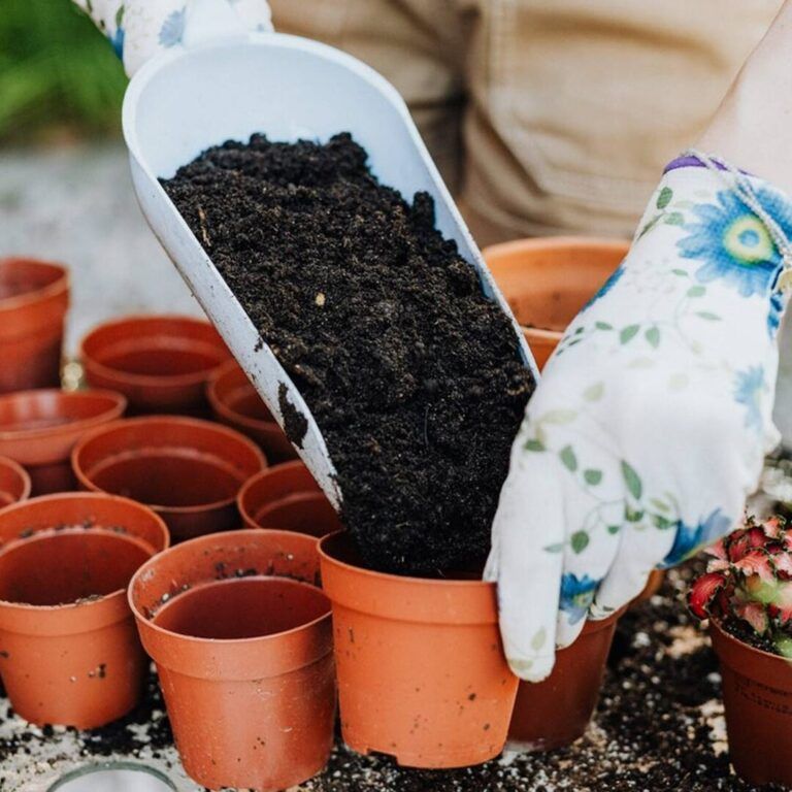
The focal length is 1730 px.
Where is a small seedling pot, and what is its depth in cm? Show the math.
Pixel: (240, 658)
Opposite edges: (209, 536), (273, 790)
Size in the image = √((273 - 209)² + (790 - 536)²) = 262 px
True size ≈ 10.7 cm
Distance from the camera = focal length × true size / size in the image = 1730 × 10.7 / 262 = 70.7 cm
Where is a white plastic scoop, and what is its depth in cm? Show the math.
Pixel: (276, 111)
Opposite edges: (227, 41), (338, 503)
Size in the image = √((338 - 227)² + (503 - 41)²) = 475 px
True size ≈ 21.0 cm
Distance from the camera = focal length × true size / size in the image = 1730 × 21.0 / 475 = 76.5 cm
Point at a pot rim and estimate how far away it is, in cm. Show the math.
Pixel: (222, 641)
Opposite edges: (127, 586), (331, 602)
Size in the image = √((331 - 127)² + (602 - 586)²) = 205 px
True size ≈ 8.3 cm
Distance from the camera = focal length × true size / size in the image = 1730 × 8.3 / 205 = 70.0 cm
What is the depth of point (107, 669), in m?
0.741
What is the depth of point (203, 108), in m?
0.767
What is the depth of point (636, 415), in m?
0.594
